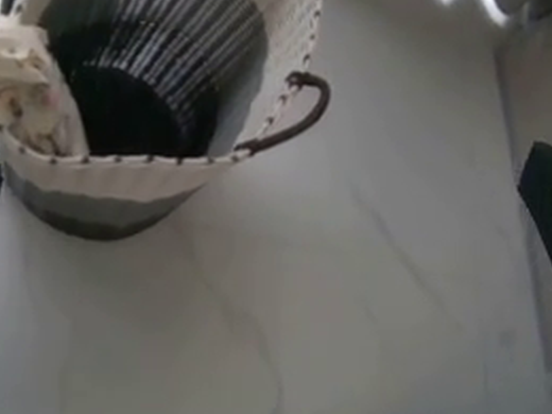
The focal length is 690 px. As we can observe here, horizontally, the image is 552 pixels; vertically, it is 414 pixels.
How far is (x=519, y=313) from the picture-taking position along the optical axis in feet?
4.904

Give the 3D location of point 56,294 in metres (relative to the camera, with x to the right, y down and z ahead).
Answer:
(-0.352, 0.140, 1.082)

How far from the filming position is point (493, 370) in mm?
1423

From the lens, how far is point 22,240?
1079 millimetres

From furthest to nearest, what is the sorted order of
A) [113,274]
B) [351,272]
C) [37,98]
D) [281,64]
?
[351,272]
[113,274]
[281,64]
[37,98]

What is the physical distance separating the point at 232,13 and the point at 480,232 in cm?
75.3

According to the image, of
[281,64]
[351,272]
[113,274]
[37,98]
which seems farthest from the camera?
[351,272]

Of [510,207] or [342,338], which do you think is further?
[510,207]

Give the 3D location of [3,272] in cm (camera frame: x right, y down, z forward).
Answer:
(-42.9, 10.4, 105.2)

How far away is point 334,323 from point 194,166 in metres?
0.624

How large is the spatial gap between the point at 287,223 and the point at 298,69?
48.6 centimetres

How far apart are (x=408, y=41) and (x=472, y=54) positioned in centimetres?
18.3

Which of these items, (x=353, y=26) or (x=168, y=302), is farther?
(x=353, y=26)

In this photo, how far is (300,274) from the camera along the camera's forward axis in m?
1.287

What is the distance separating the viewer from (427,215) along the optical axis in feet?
4.787

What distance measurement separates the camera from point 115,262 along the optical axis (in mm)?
1138

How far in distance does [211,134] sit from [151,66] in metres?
0.193

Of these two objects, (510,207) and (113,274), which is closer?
(113,274)

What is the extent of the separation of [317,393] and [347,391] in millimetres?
61

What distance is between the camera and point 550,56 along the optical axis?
1590mm

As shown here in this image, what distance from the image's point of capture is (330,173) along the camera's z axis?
137.9 cm

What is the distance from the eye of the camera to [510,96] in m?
1.654

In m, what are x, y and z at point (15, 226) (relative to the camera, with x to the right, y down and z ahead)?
(-0.420, 0.032, 1.080)
